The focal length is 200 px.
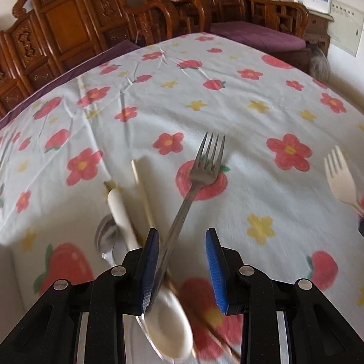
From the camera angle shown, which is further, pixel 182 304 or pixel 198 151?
pixel 198 151

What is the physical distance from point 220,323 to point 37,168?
29.4cm

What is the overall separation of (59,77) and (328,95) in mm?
1080

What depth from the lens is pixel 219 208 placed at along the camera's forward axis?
0.542ft

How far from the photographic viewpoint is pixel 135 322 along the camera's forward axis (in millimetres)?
120

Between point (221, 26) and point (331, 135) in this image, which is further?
point (221, 26)

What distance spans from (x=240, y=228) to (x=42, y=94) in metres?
0.976

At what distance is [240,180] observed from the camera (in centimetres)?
17.7

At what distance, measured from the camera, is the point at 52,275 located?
145 millimetres

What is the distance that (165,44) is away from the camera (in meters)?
0.431

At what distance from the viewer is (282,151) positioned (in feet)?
0.620

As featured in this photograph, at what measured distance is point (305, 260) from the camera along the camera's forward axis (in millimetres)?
128

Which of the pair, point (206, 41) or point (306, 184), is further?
point (206, 41)

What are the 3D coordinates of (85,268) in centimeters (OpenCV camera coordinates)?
(-8.6, 7.7, 14.8)

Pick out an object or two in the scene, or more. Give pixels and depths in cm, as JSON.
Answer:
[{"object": "white spoon", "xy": [169, 325], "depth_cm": 11.2}, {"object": "metal fork", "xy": [197, 185], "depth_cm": 18.0}]

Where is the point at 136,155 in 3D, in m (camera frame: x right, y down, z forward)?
(-0.050, -0.029, 0.211)

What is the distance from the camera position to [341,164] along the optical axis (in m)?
0.104

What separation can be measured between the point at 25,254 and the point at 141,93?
0.282m
